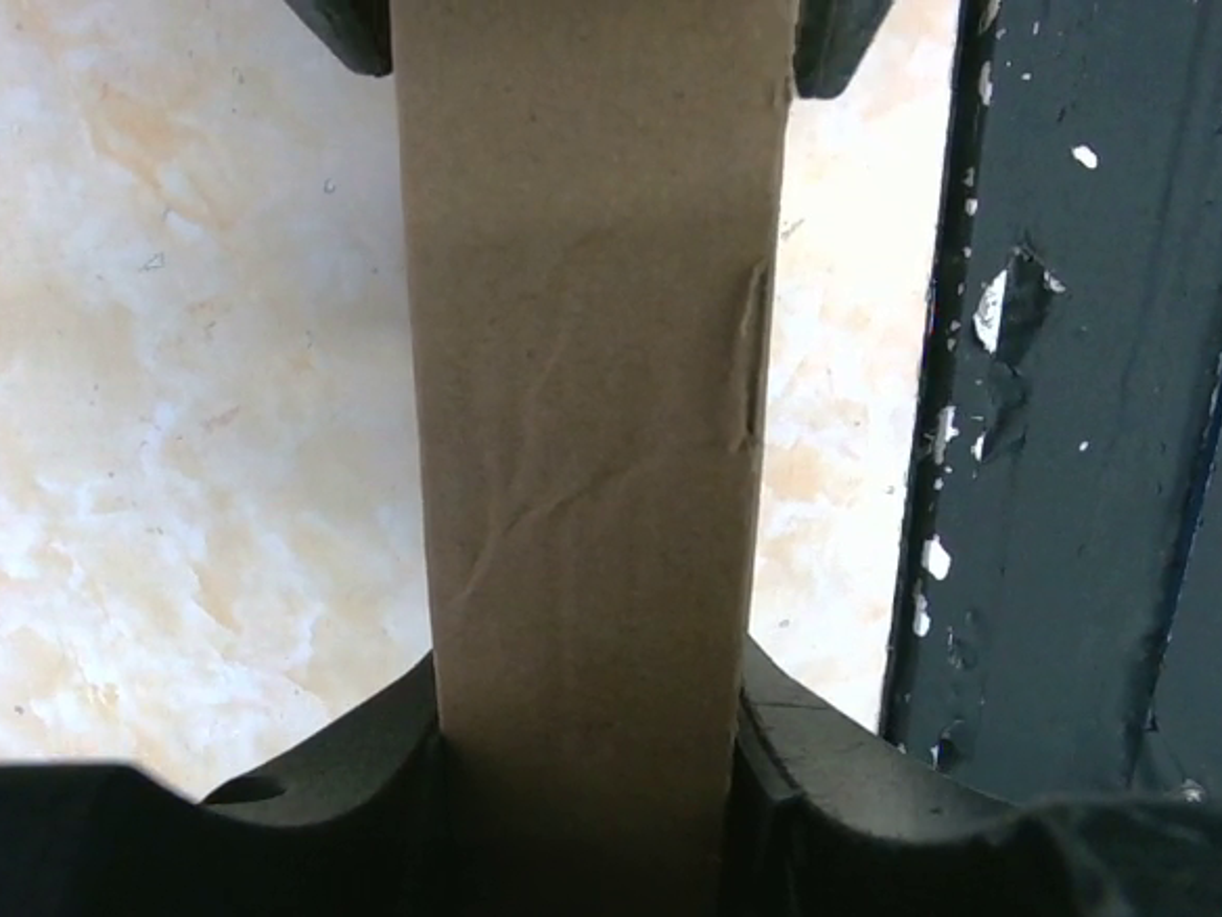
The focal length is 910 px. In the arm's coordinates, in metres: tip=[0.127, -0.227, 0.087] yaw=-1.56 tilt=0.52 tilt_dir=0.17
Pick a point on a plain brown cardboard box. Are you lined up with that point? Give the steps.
Plain brown cardboard box: pixel (593, 109)
Where the gripper would land: (598, 619)
Gap right in the picture ~ 0.006 m
Gap up in the picture ~ 0.074 m
Picture right, in the arm's axes = (cos(yaw), sin(yaw)) = (cos(-1.56), sin(-1.56)) = (0.011, -1.000)
Picture up, in the arm's axes = (-sin(yaw), cos(yaw)) = (1.000, 0.011)
Move = gap right * picture right + gap up * picture up = 0.006 * (0.011, -1.000) + 0.074 * (1.000, 0.011) = (0.074, -0.005) m
Goal = tip + move = (0.127, -0.227) + (0.074, -0.005) = (0.201, -0.232) m
Distance to move = sqrt(0.074**2 + (-0.005)**2) = 0.074 m
Lined up (within 0.02 m)? 0.074 >= 0.02, so no
